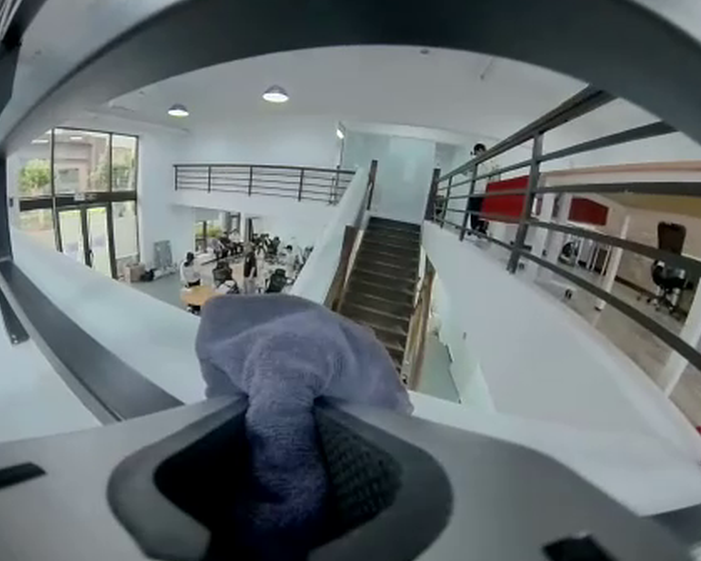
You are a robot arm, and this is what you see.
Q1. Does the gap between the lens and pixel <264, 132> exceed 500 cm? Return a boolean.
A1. true

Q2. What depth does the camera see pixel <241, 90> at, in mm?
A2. 5184 mm

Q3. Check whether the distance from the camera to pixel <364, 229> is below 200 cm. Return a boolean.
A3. false

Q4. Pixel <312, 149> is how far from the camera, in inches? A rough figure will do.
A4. 242 in

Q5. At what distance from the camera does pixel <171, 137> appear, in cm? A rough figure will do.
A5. 606 cm

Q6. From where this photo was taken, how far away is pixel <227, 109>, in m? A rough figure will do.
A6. 5.67 m

